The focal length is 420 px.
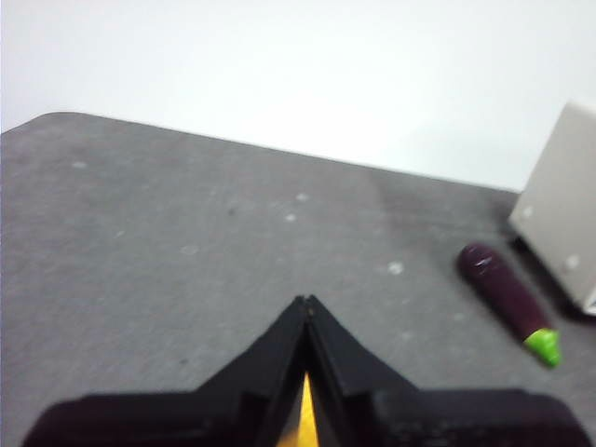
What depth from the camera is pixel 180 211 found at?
51.0 centimetres

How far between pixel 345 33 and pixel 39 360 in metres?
0.618

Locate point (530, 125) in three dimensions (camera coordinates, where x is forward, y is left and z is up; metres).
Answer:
(0.772, -0.409, 0.180)

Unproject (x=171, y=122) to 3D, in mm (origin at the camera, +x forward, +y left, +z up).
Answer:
(752, 236, 181)

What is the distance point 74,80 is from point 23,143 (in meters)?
0.180

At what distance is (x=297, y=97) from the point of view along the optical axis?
2.414 feet

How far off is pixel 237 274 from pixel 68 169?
0.296 m

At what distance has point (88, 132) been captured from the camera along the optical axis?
0.672 m

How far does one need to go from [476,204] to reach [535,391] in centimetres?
41.5

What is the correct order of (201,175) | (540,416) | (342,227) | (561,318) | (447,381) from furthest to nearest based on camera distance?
(201,175) > (342,227) > (561,318) > (447,381) > (540,416)

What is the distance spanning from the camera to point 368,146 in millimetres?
784

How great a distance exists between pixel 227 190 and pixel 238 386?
0.522m

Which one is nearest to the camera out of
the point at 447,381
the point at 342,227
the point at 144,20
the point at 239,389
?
the point at 239,389

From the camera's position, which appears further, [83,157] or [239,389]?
[83,157]

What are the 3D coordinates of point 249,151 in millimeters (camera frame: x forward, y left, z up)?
(740, 98, 128)

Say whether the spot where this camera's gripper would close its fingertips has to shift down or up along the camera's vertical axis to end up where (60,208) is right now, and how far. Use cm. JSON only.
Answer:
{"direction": "up", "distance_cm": 4.7}

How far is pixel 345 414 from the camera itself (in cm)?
6.9

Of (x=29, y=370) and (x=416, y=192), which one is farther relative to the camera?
(x=416, y=192)

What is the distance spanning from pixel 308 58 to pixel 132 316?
0.524 meters

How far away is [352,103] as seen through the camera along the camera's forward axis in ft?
2.441

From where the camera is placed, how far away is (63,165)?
1.828ft

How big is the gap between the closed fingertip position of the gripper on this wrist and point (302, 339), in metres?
0.016

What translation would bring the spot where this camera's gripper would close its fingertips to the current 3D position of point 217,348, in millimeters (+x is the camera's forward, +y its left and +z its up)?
(212, 70, -69)

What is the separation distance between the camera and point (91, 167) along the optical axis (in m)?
0.568

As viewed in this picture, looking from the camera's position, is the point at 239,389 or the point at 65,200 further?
the point at 65,200

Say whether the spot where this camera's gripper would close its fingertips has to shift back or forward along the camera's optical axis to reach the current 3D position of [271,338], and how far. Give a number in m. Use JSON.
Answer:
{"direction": "back", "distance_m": 0.023}

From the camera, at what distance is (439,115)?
0.759 m
